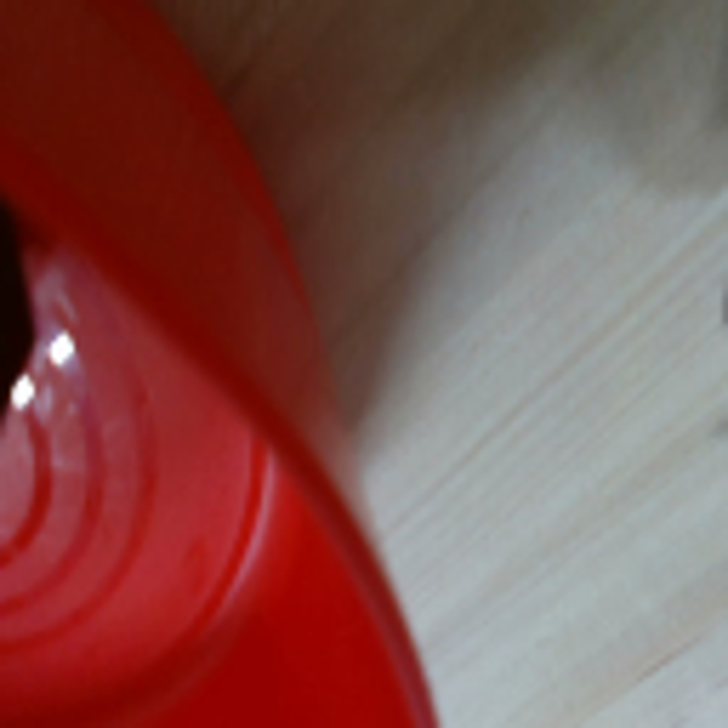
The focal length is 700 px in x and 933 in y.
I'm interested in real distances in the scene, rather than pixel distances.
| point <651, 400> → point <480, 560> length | 1.2in |
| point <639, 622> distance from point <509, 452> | 1.6in |
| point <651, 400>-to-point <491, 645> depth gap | 0.8in |
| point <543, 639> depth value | 4.8in |
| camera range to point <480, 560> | 4.4in |
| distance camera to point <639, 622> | 4.7in |
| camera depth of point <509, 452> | 4.0in |
